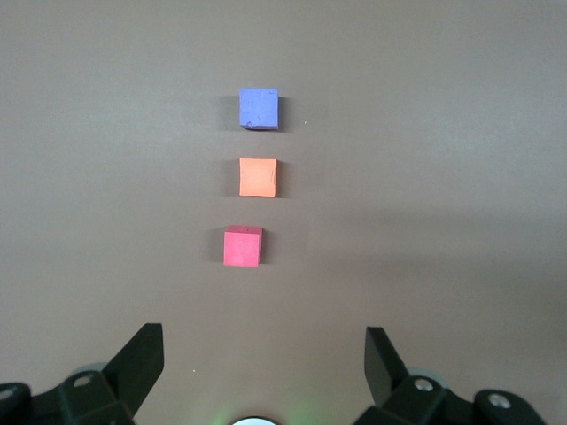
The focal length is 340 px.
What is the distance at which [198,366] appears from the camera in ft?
2.249

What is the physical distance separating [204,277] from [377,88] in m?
0.470

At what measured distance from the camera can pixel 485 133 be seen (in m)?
0.616

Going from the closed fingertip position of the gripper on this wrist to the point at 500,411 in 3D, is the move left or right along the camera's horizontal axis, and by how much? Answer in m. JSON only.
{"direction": "right", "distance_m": 0.069}

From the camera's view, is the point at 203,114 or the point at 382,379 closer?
the point at 382,379

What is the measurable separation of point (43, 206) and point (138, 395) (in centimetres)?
64.7

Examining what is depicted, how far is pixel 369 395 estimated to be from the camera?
696 mm

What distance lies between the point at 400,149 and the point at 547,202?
297mm

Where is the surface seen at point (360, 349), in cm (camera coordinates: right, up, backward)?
(14.7, -26.5, -68.1)

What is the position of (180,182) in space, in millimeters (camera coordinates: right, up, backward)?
(-194, 61, -628)

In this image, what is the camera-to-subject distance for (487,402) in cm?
9.8

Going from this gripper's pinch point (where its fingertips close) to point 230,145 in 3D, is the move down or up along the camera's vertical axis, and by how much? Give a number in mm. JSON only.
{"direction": "up", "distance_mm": 189}

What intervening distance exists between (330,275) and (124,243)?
0.394 m

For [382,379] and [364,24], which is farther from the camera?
[364,24]

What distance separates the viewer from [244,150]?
62.0cm

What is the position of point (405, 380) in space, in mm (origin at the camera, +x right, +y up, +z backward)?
(40, -55, -114)

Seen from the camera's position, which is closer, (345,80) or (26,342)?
(345,80)

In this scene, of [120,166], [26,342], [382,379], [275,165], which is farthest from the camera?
[26,342]

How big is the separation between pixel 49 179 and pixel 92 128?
126 millimetres

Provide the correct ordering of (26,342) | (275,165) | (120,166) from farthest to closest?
1. (26,342)
2. (120,166)
3. (275,165)

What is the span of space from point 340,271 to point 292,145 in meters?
0.253

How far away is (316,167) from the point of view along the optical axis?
0.625 m

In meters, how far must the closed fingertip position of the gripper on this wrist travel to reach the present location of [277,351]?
0.556

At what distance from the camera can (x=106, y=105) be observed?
60.5 cm

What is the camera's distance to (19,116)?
60.7 centimetres

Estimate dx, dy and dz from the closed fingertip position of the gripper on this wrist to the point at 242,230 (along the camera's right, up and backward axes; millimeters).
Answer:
(-67, 37, -443)

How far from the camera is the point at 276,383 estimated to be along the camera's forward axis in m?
0.692
